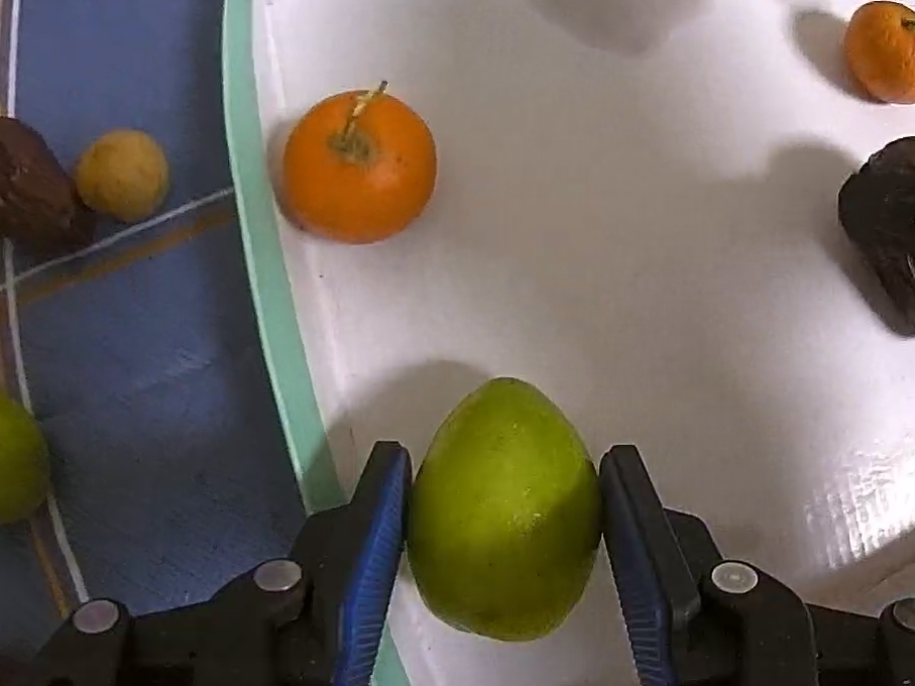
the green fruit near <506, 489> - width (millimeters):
35
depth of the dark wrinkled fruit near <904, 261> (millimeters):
140
